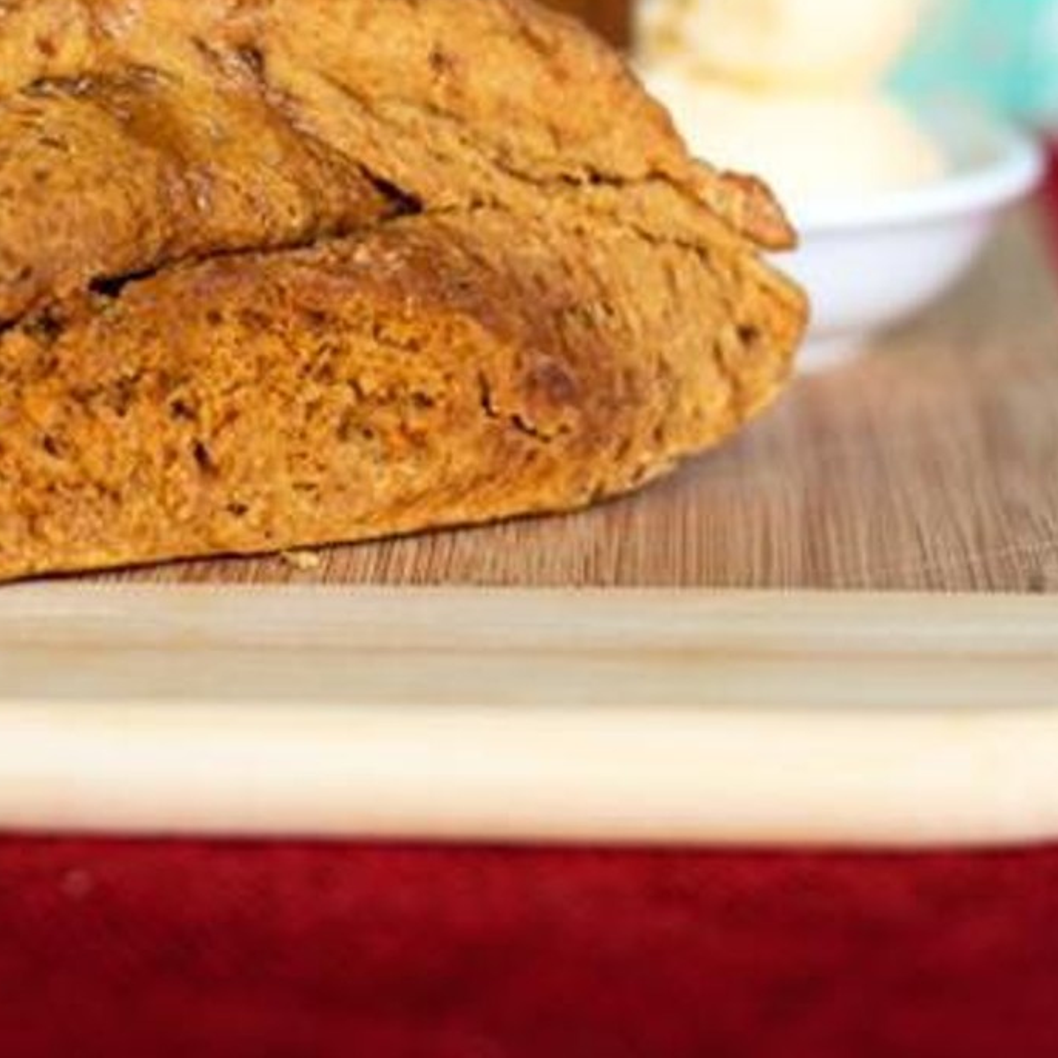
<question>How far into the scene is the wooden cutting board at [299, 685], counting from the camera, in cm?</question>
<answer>approximately 48.3cm</answer>
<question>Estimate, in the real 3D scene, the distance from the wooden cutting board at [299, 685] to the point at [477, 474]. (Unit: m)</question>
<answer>approximately 0.052m</answer>
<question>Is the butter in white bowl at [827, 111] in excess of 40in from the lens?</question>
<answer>no</answer>
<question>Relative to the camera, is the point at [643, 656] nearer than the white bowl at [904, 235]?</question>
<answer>yes</answer>
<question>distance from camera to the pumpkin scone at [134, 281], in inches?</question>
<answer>approximately 20.5in</answer>
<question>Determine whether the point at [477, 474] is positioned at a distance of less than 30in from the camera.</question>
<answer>yes</answer>
